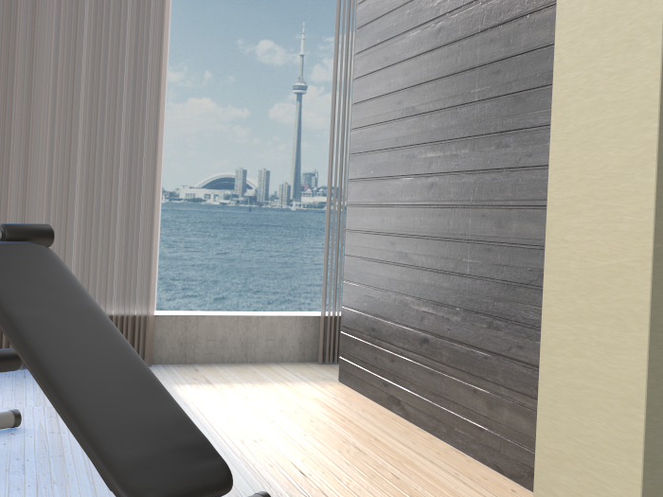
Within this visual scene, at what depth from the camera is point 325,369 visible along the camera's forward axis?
4.55 metres

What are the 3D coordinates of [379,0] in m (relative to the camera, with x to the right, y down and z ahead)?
(0.22, -1.17, 3.90)

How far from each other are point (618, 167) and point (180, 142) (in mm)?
34877

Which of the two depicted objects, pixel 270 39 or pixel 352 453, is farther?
pixel 270 39

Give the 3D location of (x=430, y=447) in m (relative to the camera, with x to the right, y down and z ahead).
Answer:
(0.36, 0.72, 3.09)

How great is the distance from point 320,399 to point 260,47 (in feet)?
104

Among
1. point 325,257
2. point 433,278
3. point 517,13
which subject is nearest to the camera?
point 517,13

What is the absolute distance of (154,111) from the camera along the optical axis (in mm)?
4329

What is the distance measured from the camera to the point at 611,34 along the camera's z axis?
3.15 ft

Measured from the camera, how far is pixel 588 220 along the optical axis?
992 mm

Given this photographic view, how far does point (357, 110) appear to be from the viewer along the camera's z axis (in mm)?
4118

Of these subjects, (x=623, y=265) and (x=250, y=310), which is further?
(x=250, y=310)

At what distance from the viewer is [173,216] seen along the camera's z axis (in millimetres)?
35024

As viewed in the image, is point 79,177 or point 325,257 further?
point 325,257

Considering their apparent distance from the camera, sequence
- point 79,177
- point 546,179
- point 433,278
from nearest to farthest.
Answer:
point 546,179 → point 433,278 → point 79,177

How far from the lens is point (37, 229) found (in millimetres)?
2865

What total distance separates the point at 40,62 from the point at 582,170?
3.67 meters

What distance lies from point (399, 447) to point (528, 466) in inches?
22.2

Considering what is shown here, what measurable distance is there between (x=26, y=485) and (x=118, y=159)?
2.15 meters

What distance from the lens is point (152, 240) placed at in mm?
4349

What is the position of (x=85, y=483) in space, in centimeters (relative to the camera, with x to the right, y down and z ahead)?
(-72, 69, 253)

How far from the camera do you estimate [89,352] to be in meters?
2.44

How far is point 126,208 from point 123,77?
675 millimetres
